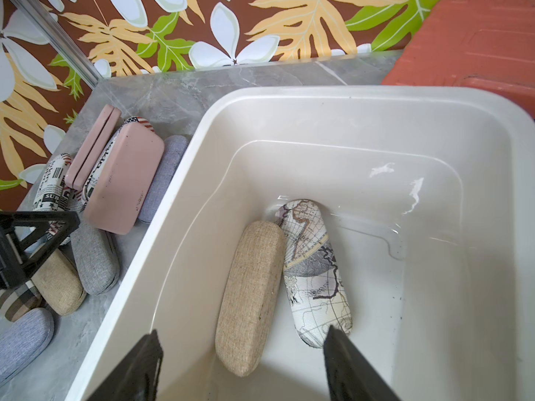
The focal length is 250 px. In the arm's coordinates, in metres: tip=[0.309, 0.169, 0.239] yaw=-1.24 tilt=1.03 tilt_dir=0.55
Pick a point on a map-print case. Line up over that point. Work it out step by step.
Map-print case: pixel (315, 269)
Going straight down, the gripper lands at: (301, 358)
Offset right in the picture ≈ 0.029 m
Offset up in the picture ≈ 0.080 m
Picture right, in the arm's axes = (cos(yaw), sin(yaw)) = (cos(-1.24), sin(-1.24)) = (0.325, -0.946)
Picture up, in the arm's axes = (-sin(yaw), cos(yaw)) = (0.946, 0.325)
Move = offset right × picture right + offset up × picture up = 0.029 × (0.325, -0.946) + 0.080 × (0.946, 0.325) = (0.085, -0.001) m
New position = tip + move = (0.309, 0.169) + (0.085, -0.001) = (0.394, 0.168) m
Distance to move = √(0.085² + (-0.001)²) = 0.085 m
Lined up before the move (within 0.02 m)? 0.085 ≥ 0.02, so no
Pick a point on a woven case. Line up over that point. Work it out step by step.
Woven case: pixel (249, 296)
Going straight down, the gripper lands at: (301, 358)
Offset right in the picture ≈ -0.043 m
Offset up in the picture ≈ 0.054 m
Picture right, in the arm's axes = (cos(yaw), sin(yaw)) = (cos(-1.24), sin(-1.24)) = (0.325, -0.946)
Picture up, in the arm's axes = (-sin(yaw), cos(yaw)) = (0.946, 0.325)
Move = offset right × picture right + offset up × picture up = -0.043 × (0.325, -0.946) + 0.054 × (0.946, 0.325) = (0.037, 0.058) m
New position = tip + move = (0.309, 0.169) + (0.037, 0.058) = (0.346, 0.227) m
Distance to move = √(0.037² + 0.058²) = 0.069 m
Lined up before the move (within 0.02 m)? 0.069 ≥ 0.02, so no
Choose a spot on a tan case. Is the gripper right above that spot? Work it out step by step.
Tan case: pixel (58, 288)
Going straight down, the gripper lands at: (301, 358)
Offset right in the picture ≈ -0.366 m
Offset up in the picture ≈ 0.088 m
Picture right, in the arm's axes = (cos(yaw), sin(yaw)) = (cos(-1.24), sin(-1.24)) = (0.325, -0.946)
Picture up, in the arm's axes = (-sin(yaw), cos(yaw)) = (0.946, 0.325)
Move = offset right × picture right + offset up × picture up = -0.366 × (0.325, -0.946) + 0.088 × (0.946, 0.325) = (-0.036, 0.375) m
New position = tip + move = (0.309, 0.169) + (-0.036, 0.375) = (0.273, 0.544) m
Distance to move = √((-0.036)² + 0.375²) = 0.377 m
Lined up (within 0.02 m)? 0.377 ≥ 0.02, so no
